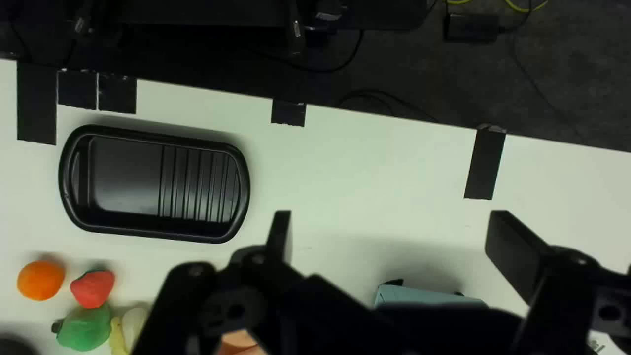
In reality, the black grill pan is 15.0 cm wide.
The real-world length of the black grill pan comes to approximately 25.8 cm.
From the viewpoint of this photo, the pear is 52.5 cm away.
